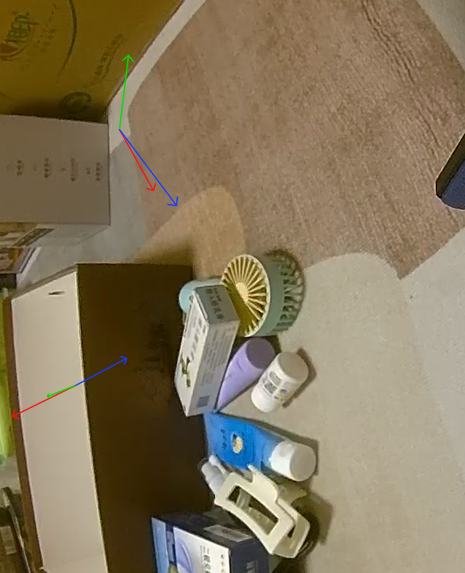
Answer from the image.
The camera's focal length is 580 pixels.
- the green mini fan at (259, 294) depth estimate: 0.438m
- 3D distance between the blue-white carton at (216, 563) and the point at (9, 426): 0.509m
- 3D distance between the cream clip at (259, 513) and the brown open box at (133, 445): 0.132m
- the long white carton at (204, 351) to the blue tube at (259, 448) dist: 0.090m
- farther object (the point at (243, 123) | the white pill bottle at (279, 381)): The point at (243, 123)
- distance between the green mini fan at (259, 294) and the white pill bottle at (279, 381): 0.066m
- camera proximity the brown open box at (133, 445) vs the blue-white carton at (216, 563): The blue-white carton
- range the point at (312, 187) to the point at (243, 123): 0.109m
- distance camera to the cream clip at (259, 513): 0.439m
